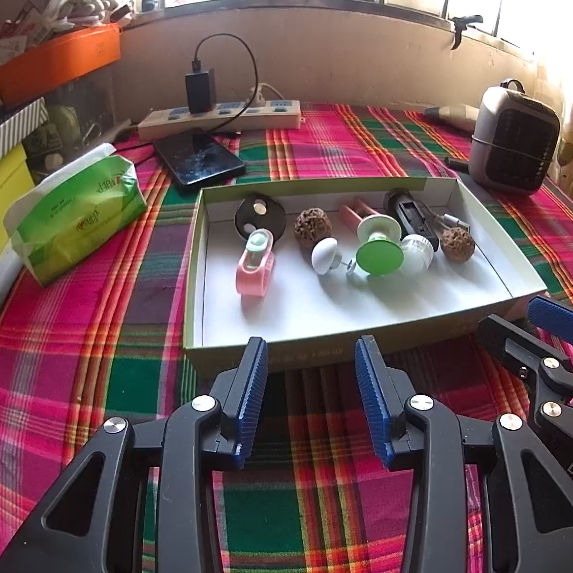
In a Ken Burns effect going from the phone to the green tissue pack, does the view drift left or right?
left
In a photo editor, should I drag the phone right or left to bring it horizontally closer to the green tissue pack?
left
Which of the pink clip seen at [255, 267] or the phone would a ball rolled straight from the camera at constant speed take longer to hit, if aimed at each in turn?
the phone
